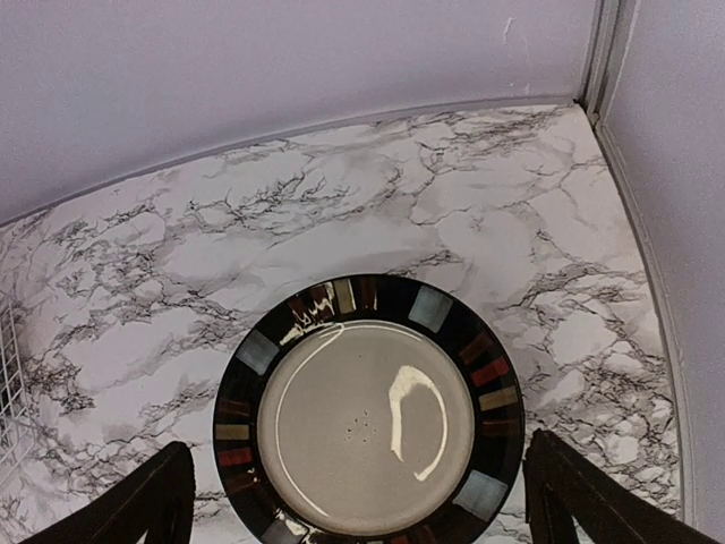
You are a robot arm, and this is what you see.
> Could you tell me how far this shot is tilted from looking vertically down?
28 deg.
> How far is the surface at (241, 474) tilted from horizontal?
25 deg.
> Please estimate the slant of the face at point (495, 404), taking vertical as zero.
67 deg.
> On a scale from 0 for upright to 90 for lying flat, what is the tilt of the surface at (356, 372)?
89 deg.
